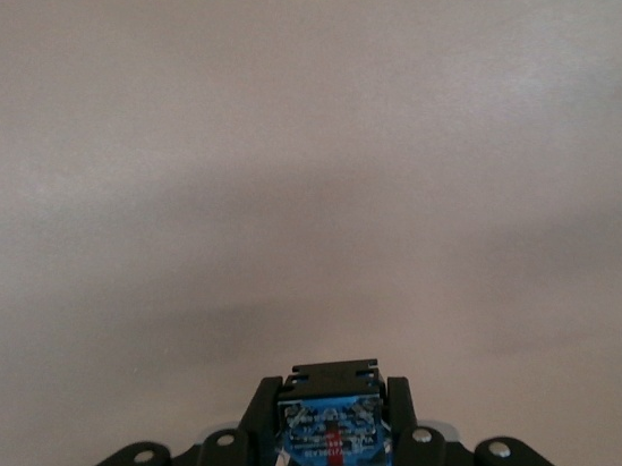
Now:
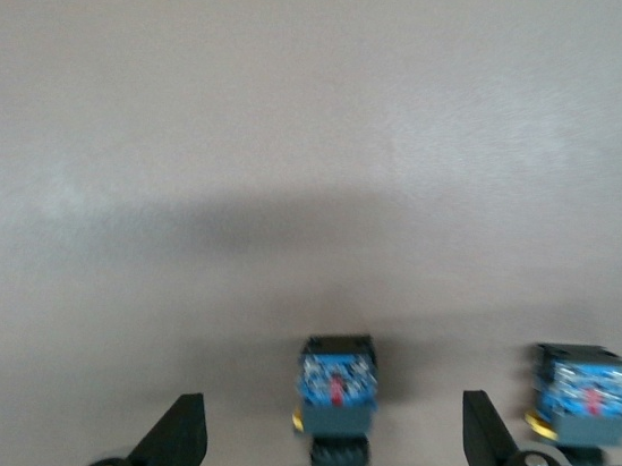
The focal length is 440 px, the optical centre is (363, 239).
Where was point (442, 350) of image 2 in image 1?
out of view
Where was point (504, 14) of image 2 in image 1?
out of view
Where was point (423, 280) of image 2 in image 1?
out of view
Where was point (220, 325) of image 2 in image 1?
[505, 197]
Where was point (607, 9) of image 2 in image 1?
out of view
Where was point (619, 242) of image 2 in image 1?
out of view
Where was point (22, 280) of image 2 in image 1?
[348, 179]
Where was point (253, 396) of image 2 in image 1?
[529, 249]
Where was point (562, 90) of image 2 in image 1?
out of view
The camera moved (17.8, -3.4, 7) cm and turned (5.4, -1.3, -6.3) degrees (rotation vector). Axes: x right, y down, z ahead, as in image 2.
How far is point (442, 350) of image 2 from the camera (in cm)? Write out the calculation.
Match in image 1: out of view, so can't triangulate
Estimated depth ≈ 22.2 cm
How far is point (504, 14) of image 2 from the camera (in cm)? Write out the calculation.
Match in image 1: out of view, so can't triangulate
Estimated depth ≈ 20.1 cm
